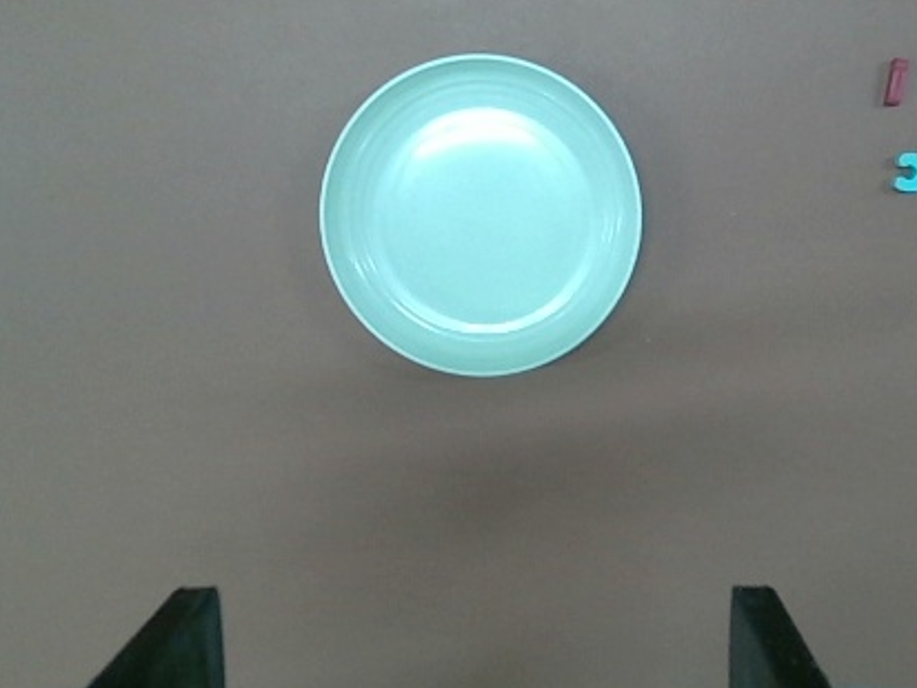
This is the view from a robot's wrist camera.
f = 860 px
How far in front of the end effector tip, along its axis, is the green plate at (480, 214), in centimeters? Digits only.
39.1
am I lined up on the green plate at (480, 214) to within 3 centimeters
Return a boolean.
false
